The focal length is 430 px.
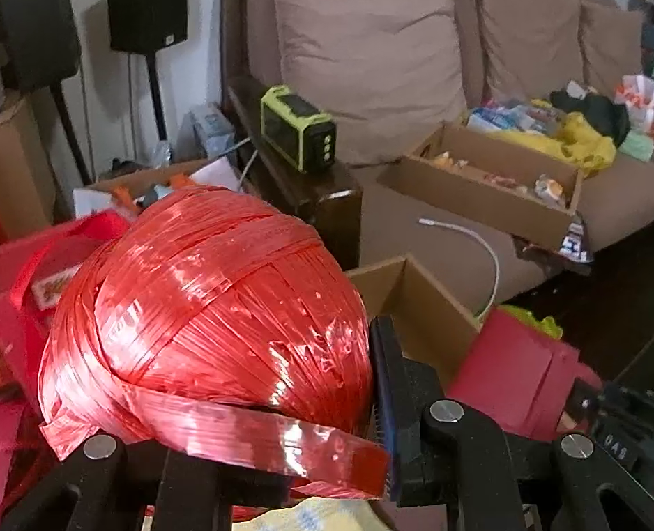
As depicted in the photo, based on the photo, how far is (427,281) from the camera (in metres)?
0.563

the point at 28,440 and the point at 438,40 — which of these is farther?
the point at 438,40

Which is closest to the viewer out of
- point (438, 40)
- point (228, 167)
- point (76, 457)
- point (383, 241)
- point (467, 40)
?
point (76, 457)

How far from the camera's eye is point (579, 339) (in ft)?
3.586

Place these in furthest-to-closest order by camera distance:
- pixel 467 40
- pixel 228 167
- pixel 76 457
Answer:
pixel 467 40
pixel 228 167
pixel 76 457

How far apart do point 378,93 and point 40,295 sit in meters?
0.867

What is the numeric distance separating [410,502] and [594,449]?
0.123ft

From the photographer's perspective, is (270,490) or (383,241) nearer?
(270,490)

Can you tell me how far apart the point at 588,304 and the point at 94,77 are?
1.596m

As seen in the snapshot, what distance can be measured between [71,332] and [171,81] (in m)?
1.157

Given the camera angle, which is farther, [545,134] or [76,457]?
[545,134]

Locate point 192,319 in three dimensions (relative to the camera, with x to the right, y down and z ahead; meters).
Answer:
(-0.027, 0.011, 0.083)

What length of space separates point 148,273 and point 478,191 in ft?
2.542

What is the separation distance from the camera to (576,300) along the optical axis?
3.980ft

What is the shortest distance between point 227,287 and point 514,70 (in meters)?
1.351

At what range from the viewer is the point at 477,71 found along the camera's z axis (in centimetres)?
114.9

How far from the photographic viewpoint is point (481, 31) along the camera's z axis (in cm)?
110.7

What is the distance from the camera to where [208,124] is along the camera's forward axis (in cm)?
98.2

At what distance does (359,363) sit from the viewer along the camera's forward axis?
10.0cm

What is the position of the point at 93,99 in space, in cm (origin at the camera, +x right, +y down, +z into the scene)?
(-62.8, -42.5, 96.3)

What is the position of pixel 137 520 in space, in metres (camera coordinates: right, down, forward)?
(-0.037, 0.052, 0.069)

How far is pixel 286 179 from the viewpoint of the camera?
62.9 cm

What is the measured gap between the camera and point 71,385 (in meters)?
0.089
